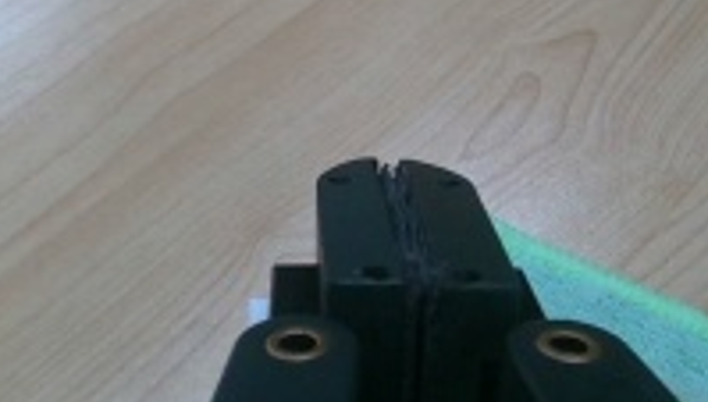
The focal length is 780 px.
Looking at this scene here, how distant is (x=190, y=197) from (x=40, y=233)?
0.035 m

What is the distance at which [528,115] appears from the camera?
0.206 meters

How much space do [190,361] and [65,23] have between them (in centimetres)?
10.6

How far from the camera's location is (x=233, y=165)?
0.630ft

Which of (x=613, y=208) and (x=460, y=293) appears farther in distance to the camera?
(x=613, y=208)

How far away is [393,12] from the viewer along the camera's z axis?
8.77 inches

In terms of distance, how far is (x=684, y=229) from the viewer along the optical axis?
0.190m

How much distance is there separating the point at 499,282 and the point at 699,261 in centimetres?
11.8

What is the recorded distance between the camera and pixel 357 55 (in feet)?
0.700

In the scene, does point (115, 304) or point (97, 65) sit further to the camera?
point (97, 65)

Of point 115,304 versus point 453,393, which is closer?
point 453,393

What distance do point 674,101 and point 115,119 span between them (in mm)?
149

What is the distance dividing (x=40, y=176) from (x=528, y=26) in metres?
0.138

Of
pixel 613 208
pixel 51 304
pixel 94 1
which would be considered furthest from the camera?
pixel 94 1

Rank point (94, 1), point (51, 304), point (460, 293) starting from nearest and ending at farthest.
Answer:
1. point (460, 293)
2. point (51, 304)
3. point (94, 1)

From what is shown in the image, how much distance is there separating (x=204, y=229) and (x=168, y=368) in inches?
1.37

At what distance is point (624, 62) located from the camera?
0.219 meters

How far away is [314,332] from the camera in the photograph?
8.0 centimetres

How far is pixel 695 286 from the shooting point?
0.182 m

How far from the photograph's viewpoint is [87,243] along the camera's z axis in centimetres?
17.8

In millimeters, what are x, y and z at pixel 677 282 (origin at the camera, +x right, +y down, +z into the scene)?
(76, 19, 182)

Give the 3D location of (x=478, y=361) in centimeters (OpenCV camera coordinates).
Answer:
(1.4, 1.8, 8.8)

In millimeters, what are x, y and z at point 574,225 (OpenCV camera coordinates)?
(54, 6, 189)
